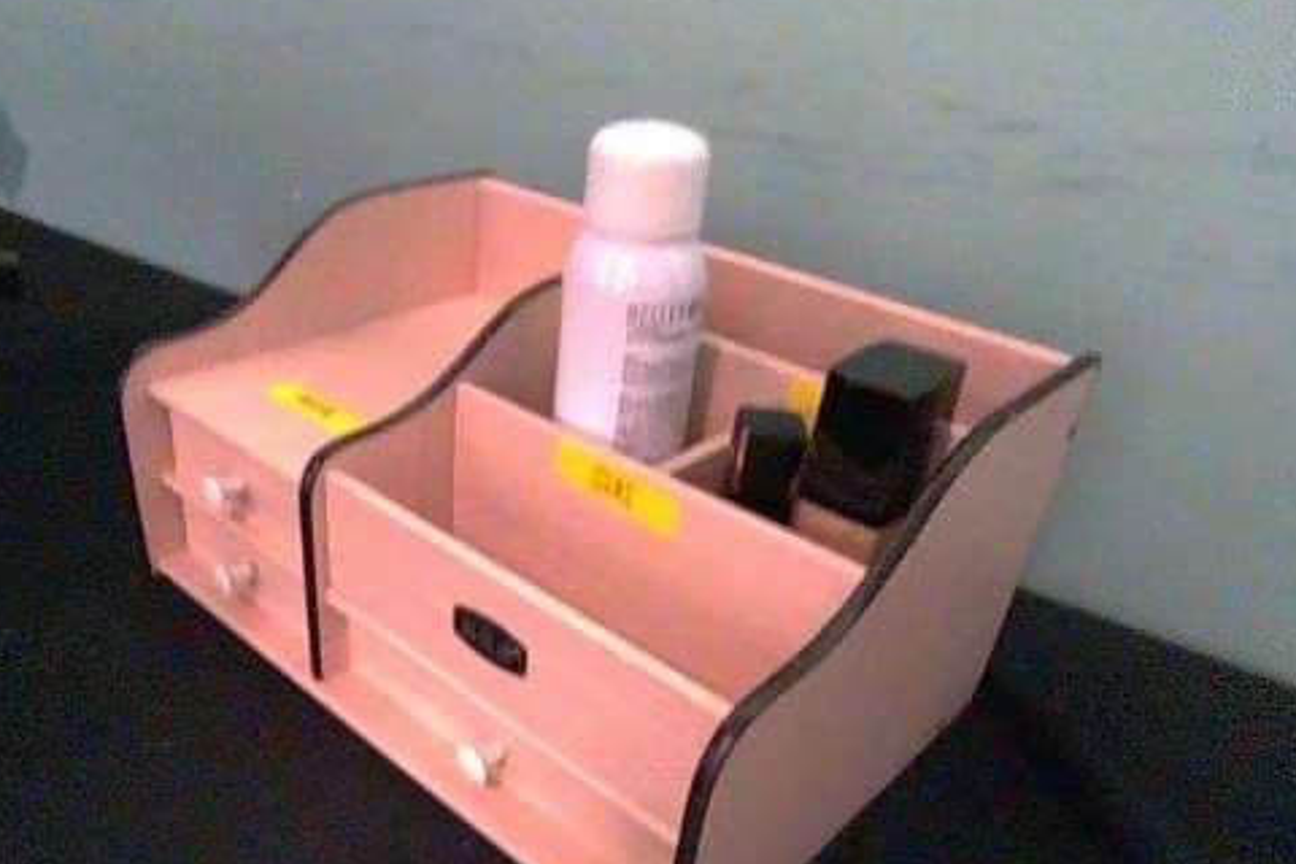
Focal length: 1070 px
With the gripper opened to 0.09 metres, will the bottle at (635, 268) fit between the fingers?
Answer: Yes
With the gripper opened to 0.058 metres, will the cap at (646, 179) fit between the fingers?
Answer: Yes
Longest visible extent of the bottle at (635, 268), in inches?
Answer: 3.8 inches
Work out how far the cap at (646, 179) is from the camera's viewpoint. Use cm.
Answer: 29.8 centimetres
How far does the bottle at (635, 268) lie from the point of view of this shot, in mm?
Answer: 310 millimetres
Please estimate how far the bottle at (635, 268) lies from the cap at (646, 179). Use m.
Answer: 0.025 metres
